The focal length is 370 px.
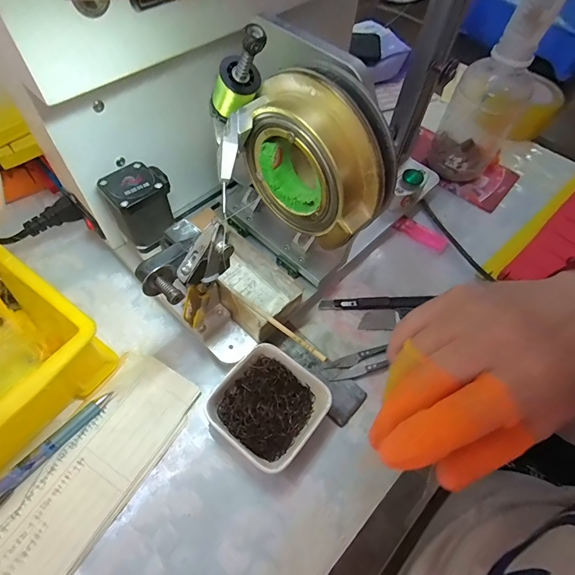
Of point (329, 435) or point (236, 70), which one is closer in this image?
point (236, 70)

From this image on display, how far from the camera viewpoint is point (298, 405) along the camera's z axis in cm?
30.4

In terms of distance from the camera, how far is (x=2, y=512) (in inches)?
10.40

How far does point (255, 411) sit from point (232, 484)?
55 millimetres

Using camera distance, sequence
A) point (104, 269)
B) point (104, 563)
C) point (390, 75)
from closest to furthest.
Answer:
point (104, 563) < point (104, 269) < point (390, 75)

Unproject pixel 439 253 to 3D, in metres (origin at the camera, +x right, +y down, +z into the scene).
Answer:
(0.173, -0.039, 0.420)

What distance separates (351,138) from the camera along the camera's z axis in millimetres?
225

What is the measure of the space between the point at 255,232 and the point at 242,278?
50 millimetres

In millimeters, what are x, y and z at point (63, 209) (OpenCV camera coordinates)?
(-210, -73, 347)

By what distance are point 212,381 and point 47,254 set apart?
0.227 m

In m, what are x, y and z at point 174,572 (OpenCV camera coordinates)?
(-0.077, 0.194, 0.251)

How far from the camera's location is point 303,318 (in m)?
0.366

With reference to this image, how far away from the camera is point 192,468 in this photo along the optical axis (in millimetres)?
286

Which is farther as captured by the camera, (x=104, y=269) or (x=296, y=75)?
(x=104, y=269)

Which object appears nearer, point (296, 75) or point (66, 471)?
point (296, 75)

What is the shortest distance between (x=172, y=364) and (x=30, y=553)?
15.4 centimetres

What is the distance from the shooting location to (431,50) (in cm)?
34.5

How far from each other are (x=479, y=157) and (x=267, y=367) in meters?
0.382

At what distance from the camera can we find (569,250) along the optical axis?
39.6 cm

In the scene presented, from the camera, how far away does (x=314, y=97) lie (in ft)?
0.738

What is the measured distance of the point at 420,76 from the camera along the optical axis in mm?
366

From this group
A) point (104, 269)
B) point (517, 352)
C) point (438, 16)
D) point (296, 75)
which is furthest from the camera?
point (104, 269)

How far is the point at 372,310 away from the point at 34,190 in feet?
1.324
